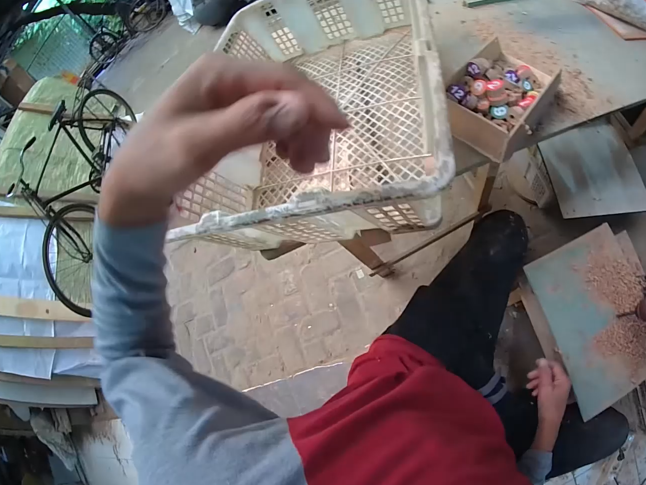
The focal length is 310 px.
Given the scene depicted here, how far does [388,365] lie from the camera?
45.7cm

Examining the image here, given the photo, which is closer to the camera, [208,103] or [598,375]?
[208,103]

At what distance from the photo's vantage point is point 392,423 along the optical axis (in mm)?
214

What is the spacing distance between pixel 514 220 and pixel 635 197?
56.6cm

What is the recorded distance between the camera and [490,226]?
1.819 ft

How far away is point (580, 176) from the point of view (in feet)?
2.21

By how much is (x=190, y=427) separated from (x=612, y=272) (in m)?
0.71

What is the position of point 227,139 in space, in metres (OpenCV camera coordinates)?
(-0.042, -0.042, 0.121)

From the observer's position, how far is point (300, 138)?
0.16 metres

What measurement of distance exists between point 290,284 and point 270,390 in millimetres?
452

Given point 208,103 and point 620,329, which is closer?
point 208,103

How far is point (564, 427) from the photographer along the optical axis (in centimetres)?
38.1

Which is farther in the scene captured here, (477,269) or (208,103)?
(477,269)

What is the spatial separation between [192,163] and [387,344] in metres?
0.47

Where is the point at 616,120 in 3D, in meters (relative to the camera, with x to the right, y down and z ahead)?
(1.015, -0.459, 0.652)

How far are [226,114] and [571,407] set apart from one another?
0.69m

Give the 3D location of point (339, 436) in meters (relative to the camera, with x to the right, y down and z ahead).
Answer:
(0.005, 0.132, 0.181)

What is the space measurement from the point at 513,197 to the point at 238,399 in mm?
1162

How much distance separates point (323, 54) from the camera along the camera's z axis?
526 mm

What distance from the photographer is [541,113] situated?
35.9 centimetres

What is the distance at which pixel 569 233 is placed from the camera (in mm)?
858
